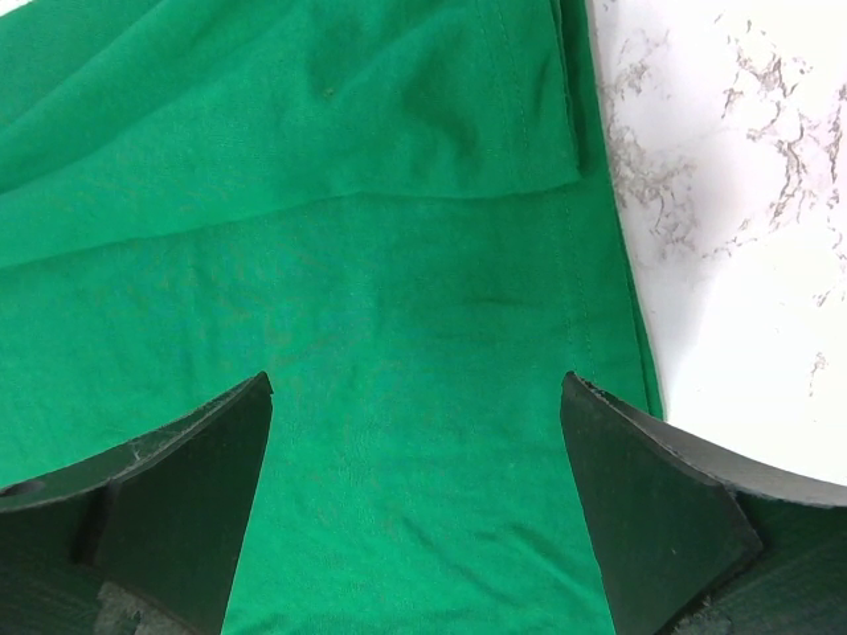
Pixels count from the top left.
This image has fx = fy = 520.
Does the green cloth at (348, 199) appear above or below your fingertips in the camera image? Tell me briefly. The green cloth at (348, 199) appears above the fingertips in the camera image.
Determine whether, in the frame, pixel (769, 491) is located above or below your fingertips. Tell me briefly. Pixel (769, 491) appears below the fingertips in the frame.
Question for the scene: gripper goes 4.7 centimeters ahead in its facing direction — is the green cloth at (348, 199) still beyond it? yes
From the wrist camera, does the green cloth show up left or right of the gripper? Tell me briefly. I'm going with left.
